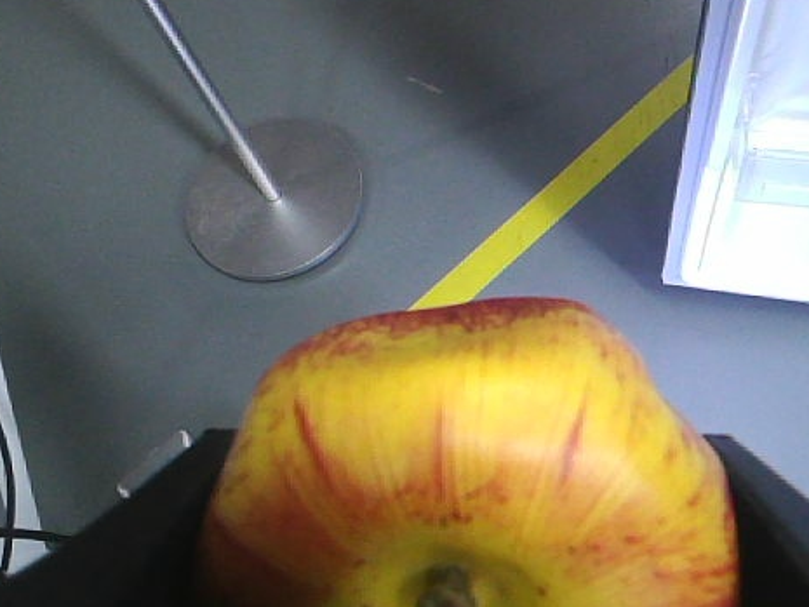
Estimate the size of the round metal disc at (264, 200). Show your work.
Actual size ≈ 26.3 cm
Opposite edges: (188, 200), (361, 200)
Apparent size = 361 − 188 = 173 px
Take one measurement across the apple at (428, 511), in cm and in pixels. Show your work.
Actual size ≈ 5.8 cm
Opposite edges: (207, 511), (731, 511)
Apparent size = 731 − 207 = 524 px
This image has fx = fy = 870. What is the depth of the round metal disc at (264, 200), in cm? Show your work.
Distance = focal length × actual size / apparent size = 870 × 26.3 / 173 = 132.3 cm
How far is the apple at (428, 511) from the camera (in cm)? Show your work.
Distance = focal length × actual size / apparent size = 870 × 5.8 / 524 = 9.6 cm
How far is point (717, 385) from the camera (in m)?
1.132
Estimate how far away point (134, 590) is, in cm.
8.1
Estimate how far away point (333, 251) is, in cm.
125.3
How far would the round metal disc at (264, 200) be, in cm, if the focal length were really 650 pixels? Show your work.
Distance = focal length × actual size / apparent size = 650 × 26.3 / 173 = 98.8 cm
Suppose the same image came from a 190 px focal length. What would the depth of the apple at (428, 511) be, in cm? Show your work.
Distance = focal length × actual size / apparent size = 190 × 5.8 / 524 = 2.1 cm
